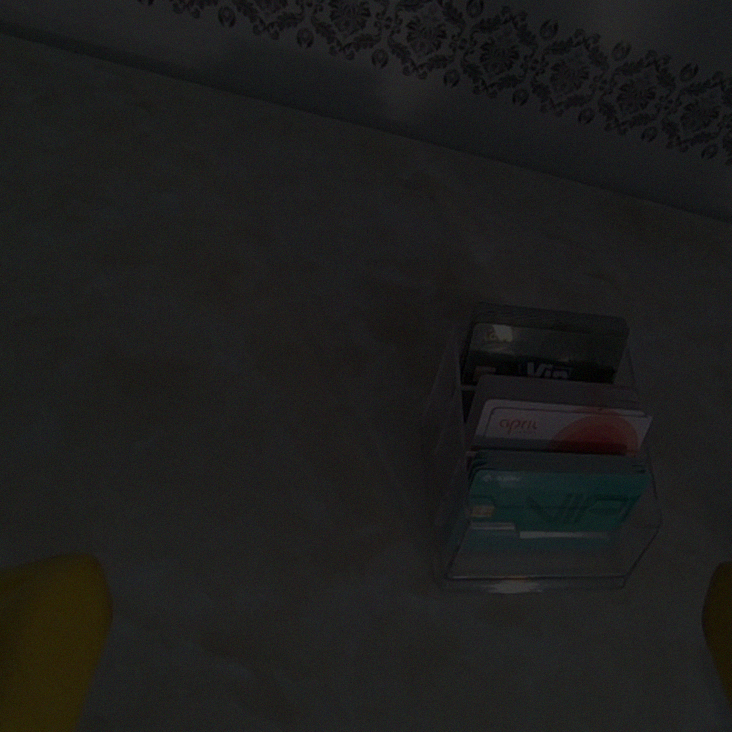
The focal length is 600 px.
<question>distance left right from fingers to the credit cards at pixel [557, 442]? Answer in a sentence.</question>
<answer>Measured sideways from the fingers, the position of the credit cards at pixel [557, 442] is 74 mm right.</answer>
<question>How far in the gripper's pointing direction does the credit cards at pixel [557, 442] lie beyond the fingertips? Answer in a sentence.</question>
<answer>Along the gripper's pointing direction, the credit cards at pixel [557, 442] lies ahead of the fingertips by 178 mm.</answer>
